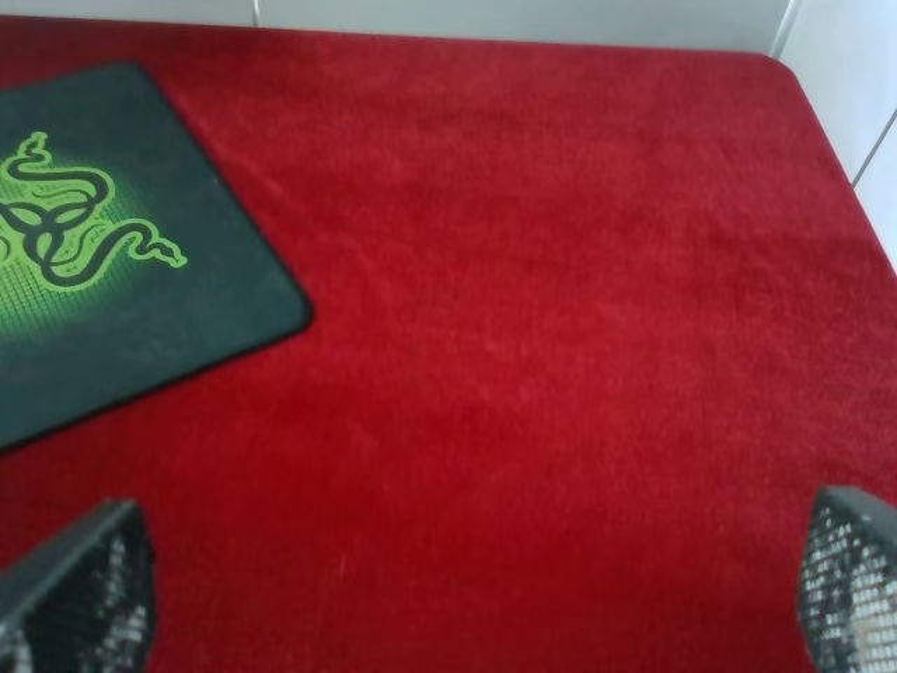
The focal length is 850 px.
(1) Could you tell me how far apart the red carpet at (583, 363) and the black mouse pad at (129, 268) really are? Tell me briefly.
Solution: Just about 25 cm.
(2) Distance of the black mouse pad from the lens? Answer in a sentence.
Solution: It's roughly 47 cm from the lens.
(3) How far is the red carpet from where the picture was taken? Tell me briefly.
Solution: Somewhere near 46 cm.
